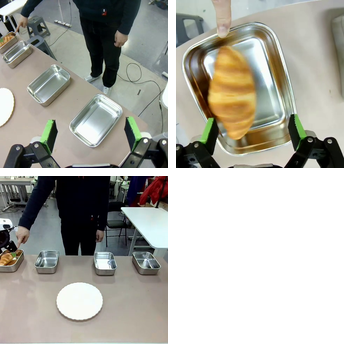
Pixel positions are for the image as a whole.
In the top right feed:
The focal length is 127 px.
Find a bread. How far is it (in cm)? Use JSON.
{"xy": [232, 95], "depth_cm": 15.6}
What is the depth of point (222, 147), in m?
0.19
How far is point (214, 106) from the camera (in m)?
0.16
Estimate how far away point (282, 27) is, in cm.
18.1
